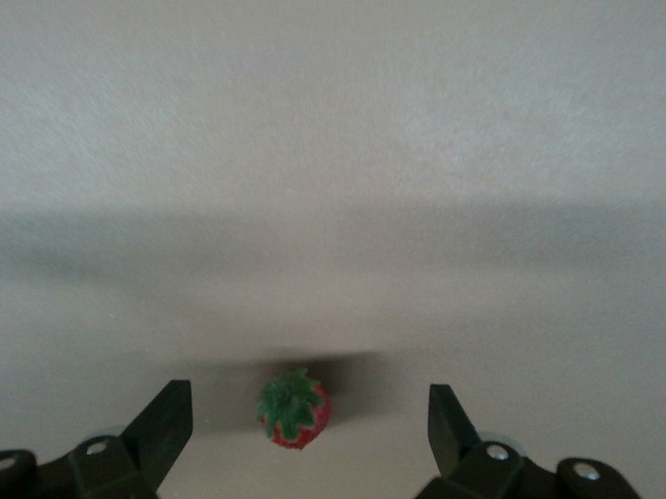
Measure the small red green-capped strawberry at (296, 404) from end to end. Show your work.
True size ~ 3.1 cm
Edge pixels: (267, 434), (319, 382)
Size in the image = sqrt((319 - 267)**2 + (434 - 382)**2) = 74 px
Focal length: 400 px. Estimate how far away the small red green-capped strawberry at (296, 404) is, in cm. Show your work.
Distance = focal length * true size / size in the image = 400 * 3.1 / 74 = 16.8 cm
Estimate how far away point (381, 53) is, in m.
0.167
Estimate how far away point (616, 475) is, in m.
0.096
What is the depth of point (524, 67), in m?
0.171
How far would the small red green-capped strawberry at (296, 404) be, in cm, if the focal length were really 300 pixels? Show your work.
Distance = focal length * true size / size in the image = 300 * 3.1 / 74 = 12.6 cm
